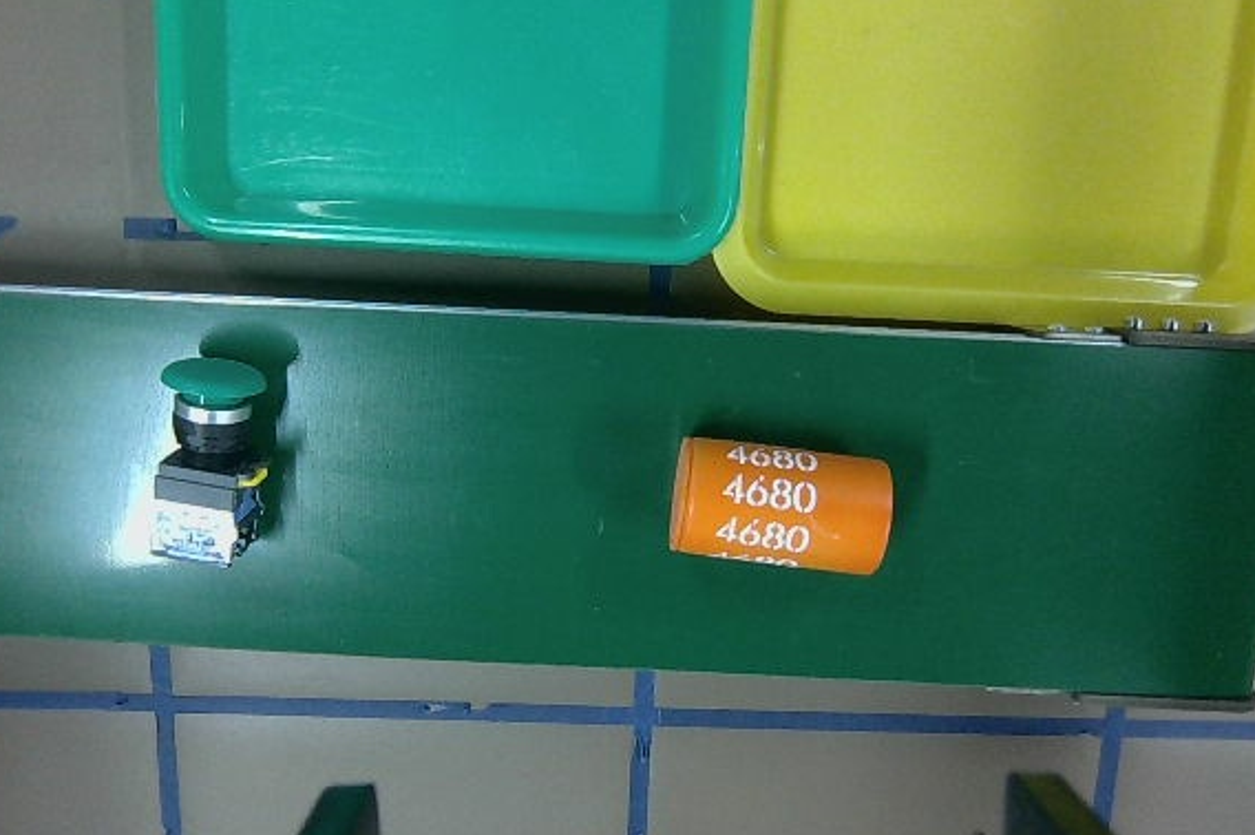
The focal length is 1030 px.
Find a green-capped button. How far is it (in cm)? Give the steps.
Location: (211, 383)
Edges: (164, 383), (266, 383)
Size in the image = 266 - 164 = 102 px
Physical size ≈ 3.9 cm
Depth = focal length * physical size / size in the image = 1030 * 3.9 / 102 = 39.4 cm
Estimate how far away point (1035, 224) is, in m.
0.467
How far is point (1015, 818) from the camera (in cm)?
14.0
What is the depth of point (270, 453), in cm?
42.8
